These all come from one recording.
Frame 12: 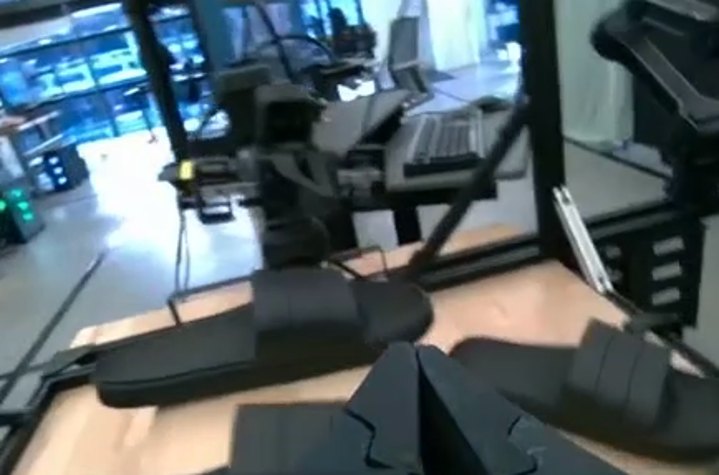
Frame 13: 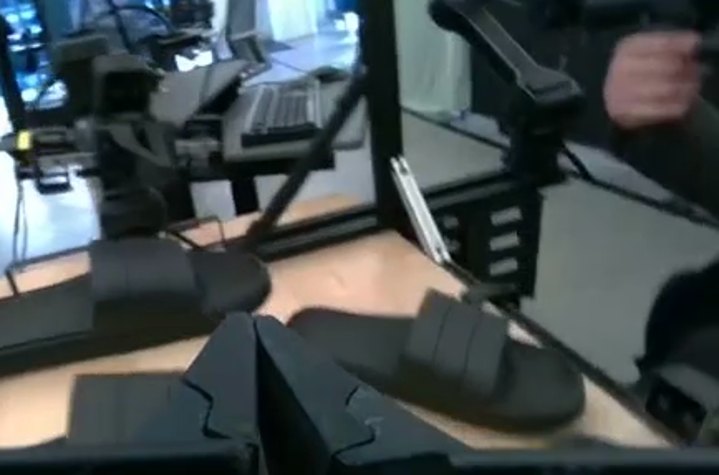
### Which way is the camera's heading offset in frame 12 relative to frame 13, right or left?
left

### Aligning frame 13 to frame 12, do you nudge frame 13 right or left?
right

